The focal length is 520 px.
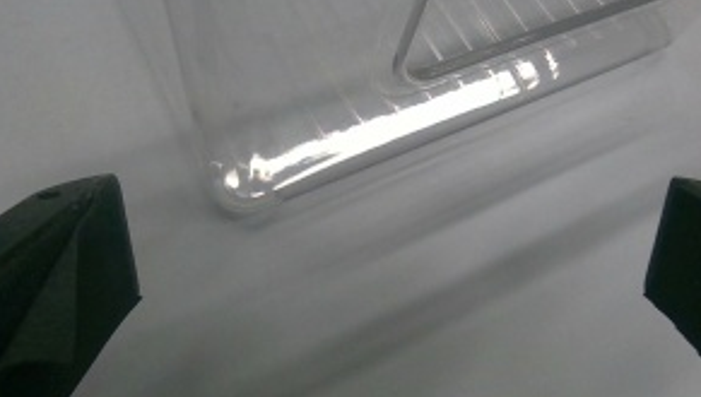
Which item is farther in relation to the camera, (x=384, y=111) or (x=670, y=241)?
(x=384, y=111)

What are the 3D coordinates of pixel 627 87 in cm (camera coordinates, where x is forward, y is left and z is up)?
(15.7, -8.4, 3.4)

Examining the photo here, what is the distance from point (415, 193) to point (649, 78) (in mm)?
89

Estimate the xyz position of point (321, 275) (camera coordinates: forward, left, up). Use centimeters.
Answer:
(11.8, 0.6, -1.7)

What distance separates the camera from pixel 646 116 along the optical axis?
153 millimetres

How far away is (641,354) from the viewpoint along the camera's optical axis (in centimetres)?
12.1

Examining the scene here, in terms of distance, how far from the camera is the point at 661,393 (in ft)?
0.39

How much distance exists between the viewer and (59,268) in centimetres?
7.0

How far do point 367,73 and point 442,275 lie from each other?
2.30 inches

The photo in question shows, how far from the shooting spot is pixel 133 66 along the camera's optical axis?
5.24 inches

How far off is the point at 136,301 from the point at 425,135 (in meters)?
0.08

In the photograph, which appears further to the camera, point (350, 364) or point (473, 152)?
point (473, 152)

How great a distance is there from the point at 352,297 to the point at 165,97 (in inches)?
2.63

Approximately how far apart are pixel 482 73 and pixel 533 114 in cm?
1.8

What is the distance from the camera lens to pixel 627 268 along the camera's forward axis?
0.13 meters

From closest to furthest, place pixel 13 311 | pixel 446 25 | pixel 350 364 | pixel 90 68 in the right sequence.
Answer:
pixel 13 311
pixel 350 364
pixel 90 68
pixel 446 25

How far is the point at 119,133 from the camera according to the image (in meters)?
0.12

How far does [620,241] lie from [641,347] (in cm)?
2.7

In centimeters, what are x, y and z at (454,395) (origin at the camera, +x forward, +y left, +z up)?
(11.1, -2.3, -4.3)

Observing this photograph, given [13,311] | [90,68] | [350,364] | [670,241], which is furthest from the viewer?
[90,68]

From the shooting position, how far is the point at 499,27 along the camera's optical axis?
0.16 meters

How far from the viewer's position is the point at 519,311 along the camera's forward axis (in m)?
0.12
